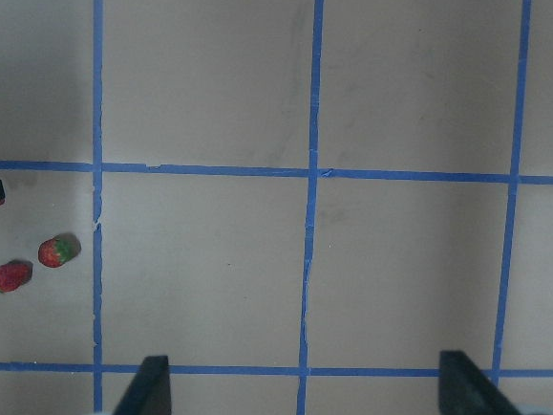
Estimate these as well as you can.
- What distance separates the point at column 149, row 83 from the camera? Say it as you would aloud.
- forty-nine centimetres
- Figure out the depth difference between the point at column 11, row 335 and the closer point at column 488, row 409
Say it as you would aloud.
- forty centimetres
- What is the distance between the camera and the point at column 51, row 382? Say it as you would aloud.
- fifty-two centimetres
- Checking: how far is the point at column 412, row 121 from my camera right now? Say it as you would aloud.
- fifty-one centimetres
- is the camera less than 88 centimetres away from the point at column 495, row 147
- yes
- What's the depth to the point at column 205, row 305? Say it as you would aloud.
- fifty-two centimetres
